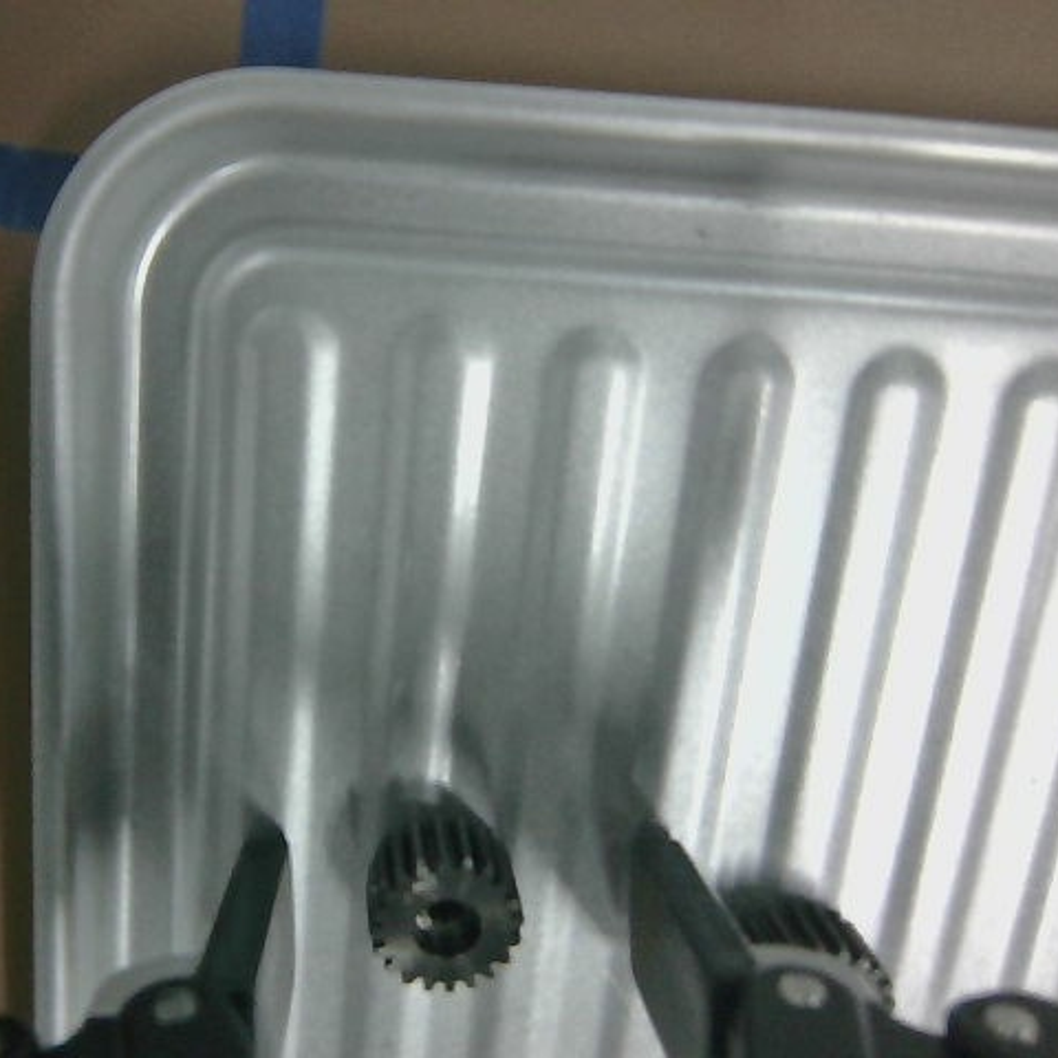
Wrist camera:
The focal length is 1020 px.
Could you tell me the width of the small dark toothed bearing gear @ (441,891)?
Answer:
Just about 20 mm.
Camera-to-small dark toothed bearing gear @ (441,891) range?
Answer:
About 140 mm from the camera.
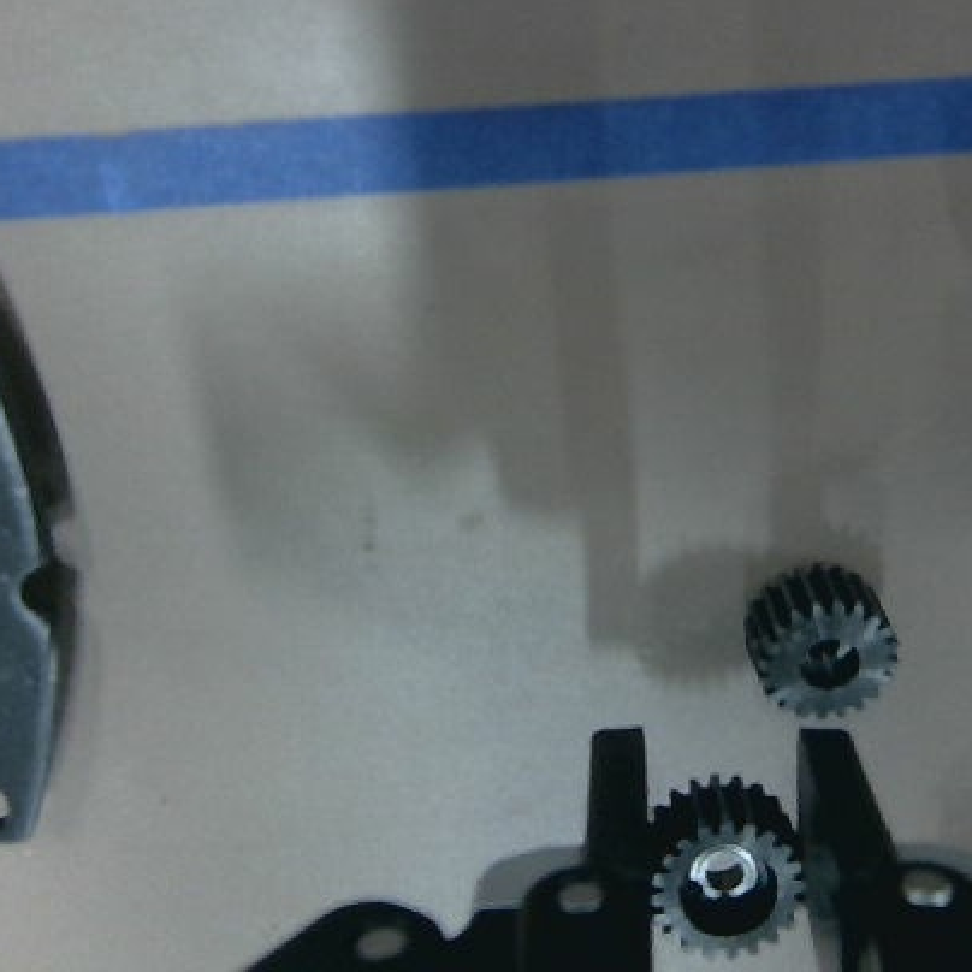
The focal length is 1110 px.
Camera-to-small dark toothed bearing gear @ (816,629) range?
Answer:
About 160 mm from the camera.
